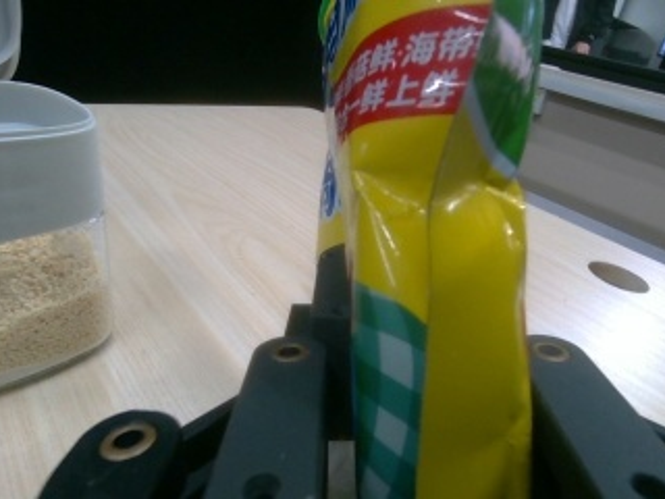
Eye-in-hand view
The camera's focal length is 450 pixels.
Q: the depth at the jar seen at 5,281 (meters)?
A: 0.168 meters
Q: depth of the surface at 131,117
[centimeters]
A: 53.8 centimeters
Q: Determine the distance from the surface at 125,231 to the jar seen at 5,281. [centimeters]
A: 14.5 centimeters
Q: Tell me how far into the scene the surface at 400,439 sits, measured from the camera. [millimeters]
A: 60 millimeters
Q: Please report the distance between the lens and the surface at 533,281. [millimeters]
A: 341 millimeters
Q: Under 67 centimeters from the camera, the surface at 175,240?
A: yes
